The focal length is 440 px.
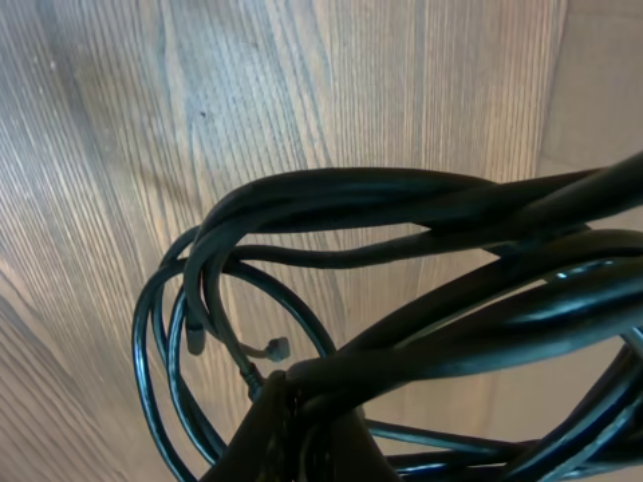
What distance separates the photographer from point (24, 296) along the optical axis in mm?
356

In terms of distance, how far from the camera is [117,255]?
1.213 ft

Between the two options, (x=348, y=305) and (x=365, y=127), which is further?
(x=348, y=305)

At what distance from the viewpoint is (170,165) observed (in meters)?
0.353

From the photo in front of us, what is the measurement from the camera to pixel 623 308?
0.075 meters

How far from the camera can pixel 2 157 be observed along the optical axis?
30.3cm

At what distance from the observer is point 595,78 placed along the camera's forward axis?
0.430 m

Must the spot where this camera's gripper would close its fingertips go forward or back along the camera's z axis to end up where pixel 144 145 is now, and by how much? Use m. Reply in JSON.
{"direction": "forward", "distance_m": 0.243}

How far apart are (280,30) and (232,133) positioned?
8.9 centimetres

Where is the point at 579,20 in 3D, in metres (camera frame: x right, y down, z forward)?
(0.251, -0.215, 0.427)

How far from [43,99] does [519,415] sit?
0.740m

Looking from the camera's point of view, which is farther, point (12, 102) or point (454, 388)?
point (454, 388)

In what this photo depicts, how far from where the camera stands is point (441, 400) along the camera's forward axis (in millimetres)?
688

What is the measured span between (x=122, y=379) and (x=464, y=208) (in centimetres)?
43.6

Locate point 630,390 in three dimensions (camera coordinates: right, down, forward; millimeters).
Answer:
(70, 34, 99)

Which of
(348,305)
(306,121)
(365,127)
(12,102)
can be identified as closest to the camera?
(12,102)

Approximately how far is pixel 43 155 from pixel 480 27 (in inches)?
15.30

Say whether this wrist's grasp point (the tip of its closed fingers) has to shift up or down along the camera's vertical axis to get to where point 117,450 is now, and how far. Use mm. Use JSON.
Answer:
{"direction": "down", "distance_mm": 198}

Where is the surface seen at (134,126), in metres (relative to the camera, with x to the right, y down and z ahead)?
(-0.143, -0.088, 0.329)

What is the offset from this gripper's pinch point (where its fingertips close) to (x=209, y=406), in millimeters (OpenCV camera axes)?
(-125, 156, 398)

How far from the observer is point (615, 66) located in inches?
16.09

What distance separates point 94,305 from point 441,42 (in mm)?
394

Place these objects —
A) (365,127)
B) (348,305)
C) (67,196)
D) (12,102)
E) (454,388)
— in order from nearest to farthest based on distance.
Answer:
(12,102) < (67,196) < (365,127) < (348,305) < (454,388)

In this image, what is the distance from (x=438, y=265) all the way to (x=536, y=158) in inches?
6.64

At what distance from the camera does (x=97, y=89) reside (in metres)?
0.307

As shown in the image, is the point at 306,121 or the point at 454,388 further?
the point at 454,388

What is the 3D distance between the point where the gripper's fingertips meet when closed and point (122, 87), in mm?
299
